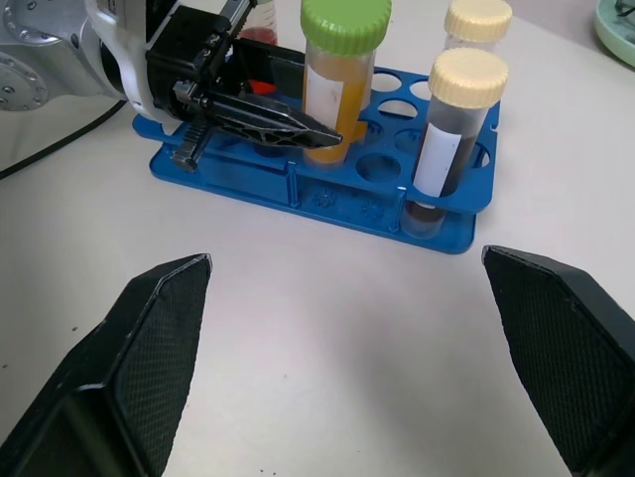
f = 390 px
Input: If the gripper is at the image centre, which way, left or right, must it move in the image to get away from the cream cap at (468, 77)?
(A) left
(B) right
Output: (A) left
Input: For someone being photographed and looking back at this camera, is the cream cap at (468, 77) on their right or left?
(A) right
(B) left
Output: (B) left
